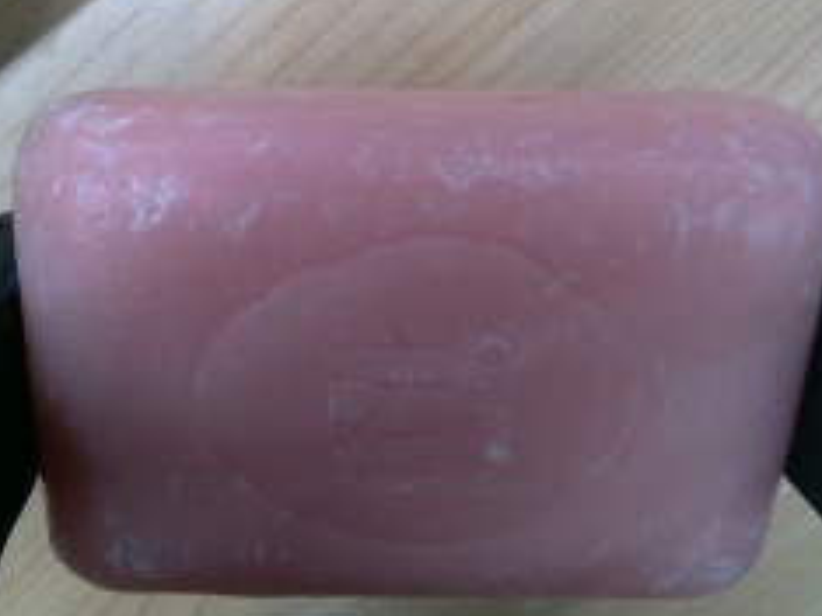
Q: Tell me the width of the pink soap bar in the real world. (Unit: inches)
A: Maybe 1.8 inches.
